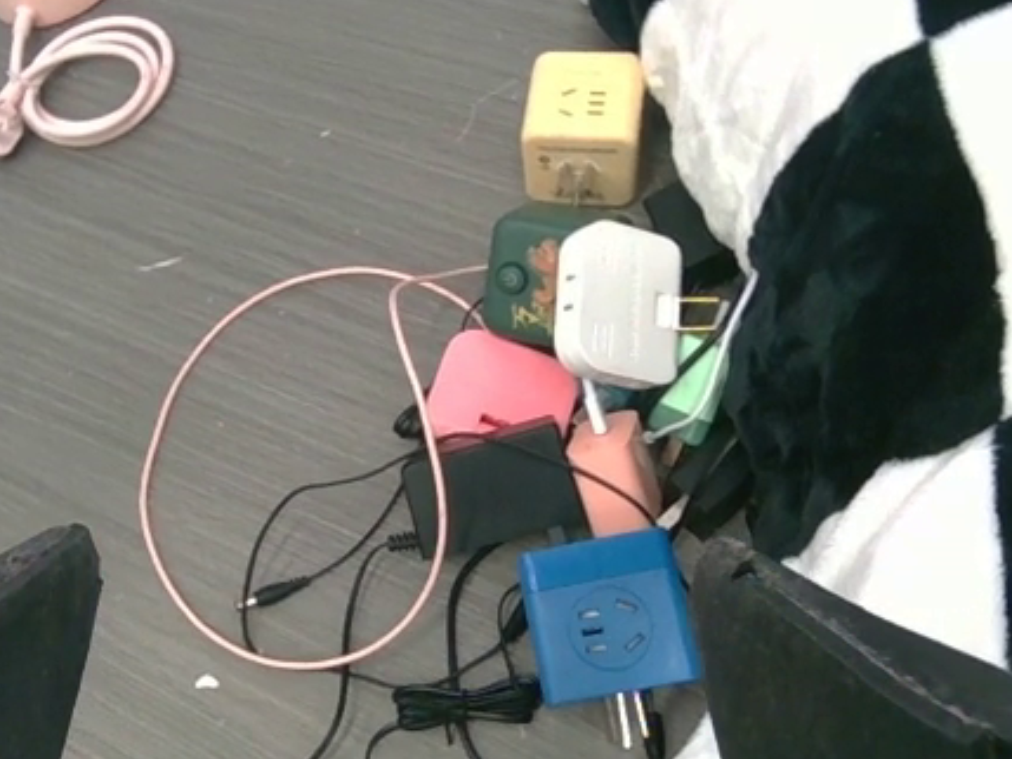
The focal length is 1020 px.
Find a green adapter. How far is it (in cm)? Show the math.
Pixel: (520, 267)
Opposite edges: (498, 332), (567, 206)
Span in the image = √((567 - 498)² + (332 - 206)²) = 144 px
Actual span ≈ 6.4 cm
Depth = focal length · actual span / span in the image = 1020 · 6.4 / 144 = 45.3 cm
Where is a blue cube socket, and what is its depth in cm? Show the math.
Pixel: (609, 614)
Opposite edges: (591, 541), (625, 695)
Span in the image = √((625 - 591)² + (695 - 541)²) = 158 px
Actual span ≈ 5.8 cm
Depth = focal length · actual span / span in the image = 1020 · 5.8 / 158 = 37.4 cm
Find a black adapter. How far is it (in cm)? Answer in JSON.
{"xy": [508, 484], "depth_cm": 43.5}
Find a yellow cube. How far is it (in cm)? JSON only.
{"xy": [583, 123], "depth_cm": 49.7}
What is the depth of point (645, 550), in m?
0.387
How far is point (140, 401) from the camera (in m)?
0.536
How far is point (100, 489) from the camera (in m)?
0.517
